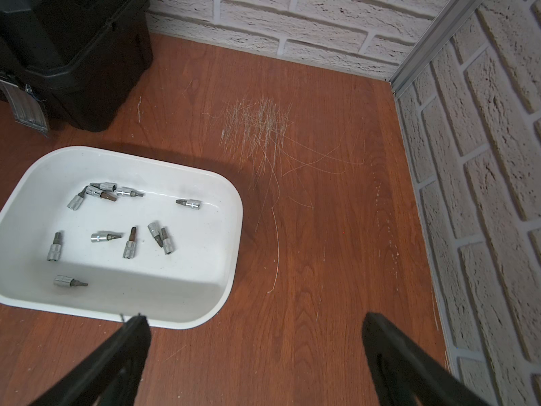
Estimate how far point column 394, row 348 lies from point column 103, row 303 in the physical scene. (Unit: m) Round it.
0.29 metres

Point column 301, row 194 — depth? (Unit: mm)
371 millimetres

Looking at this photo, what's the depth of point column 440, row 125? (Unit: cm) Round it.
44 centimetres

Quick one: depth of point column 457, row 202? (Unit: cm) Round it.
40 centimetres

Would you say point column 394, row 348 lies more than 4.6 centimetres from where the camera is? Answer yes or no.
Yes

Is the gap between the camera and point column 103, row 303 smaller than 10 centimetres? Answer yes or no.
No

